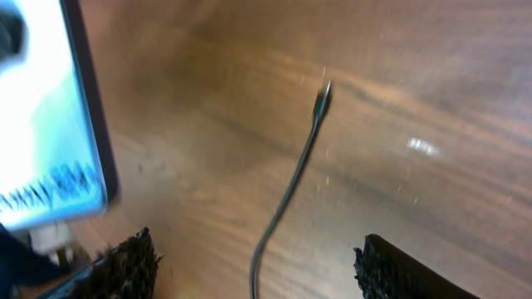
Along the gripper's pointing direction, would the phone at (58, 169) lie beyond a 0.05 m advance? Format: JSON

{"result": false}

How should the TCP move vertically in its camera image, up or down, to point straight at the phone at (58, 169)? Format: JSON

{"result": "up"}

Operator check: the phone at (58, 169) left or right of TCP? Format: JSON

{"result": "left"}

